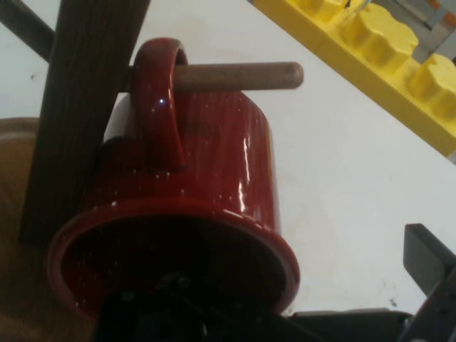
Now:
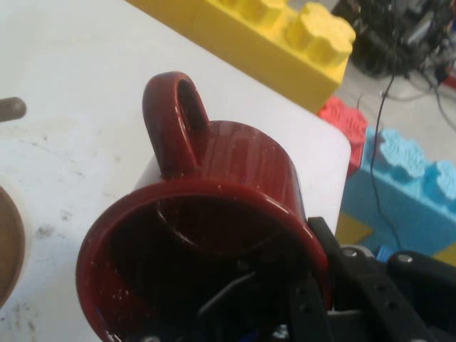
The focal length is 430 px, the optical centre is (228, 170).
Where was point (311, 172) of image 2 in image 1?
out of view
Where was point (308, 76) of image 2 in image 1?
[428, 129]
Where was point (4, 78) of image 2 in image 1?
hidden
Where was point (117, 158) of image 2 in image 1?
hidden
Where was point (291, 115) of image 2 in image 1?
[435, 162]
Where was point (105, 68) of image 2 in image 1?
hidden
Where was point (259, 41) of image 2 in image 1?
[379, 85]
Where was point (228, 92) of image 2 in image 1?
[369, 125]
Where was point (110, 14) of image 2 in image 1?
[256, 29]
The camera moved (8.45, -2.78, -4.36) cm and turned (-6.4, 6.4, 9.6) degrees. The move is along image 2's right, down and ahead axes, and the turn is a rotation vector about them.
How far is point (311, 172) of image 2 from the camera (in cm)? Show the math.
Match in image 1: out of view, so can't triangulate
Estimated depth ≈ 48.9 cm
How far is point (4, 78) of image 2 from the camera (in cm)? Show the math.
Match in image 1: hidden, so can't triangulate
Estimated depth ≈ 39.2 cm
